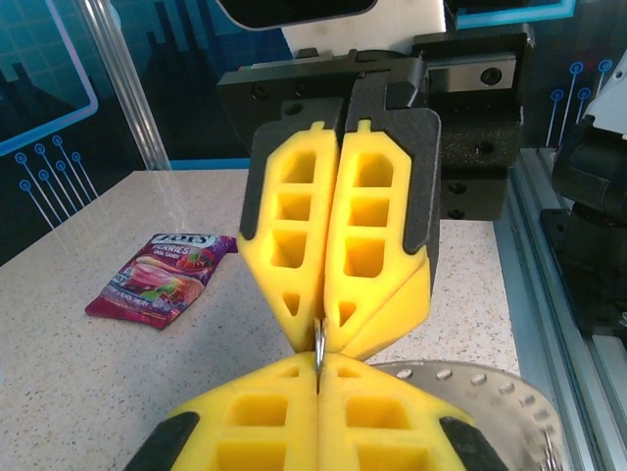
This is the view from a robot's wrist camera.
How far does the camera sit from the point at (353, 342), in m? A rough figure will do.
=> 0.09 metres
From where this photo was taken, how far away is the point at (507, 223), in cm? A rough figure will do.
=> 49 centimetres
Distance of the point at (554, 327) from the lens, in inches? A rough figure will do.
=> 14 inches
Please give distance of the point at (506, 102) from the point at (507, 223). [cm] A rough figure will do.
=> 41 centimetres
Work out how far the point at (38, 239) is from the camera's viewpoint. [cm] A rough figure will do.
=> 63 centimetres
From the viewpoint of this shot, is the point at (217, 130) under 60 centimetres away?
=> No
